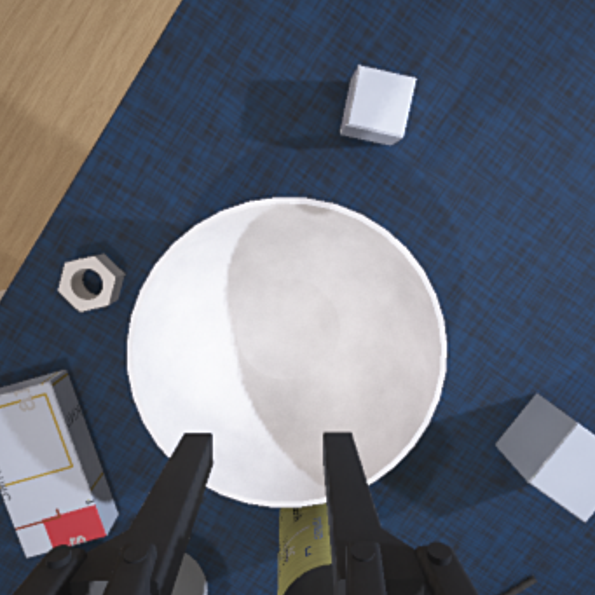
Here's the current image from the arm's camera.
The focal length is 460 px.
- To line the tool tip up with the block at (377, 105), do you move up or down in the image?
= up
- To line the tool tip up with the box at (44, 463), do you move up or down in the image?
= down
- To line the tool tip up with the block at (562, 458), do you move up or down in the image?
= down
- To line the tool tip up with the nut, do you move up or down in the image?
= up
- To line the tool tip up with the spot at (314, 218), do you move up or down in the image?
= up
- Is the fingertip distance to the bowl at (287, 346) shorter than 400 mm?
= Yes
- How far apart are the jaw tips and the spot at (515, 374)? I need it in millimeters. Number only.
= 246
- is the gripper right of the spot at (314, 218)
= No
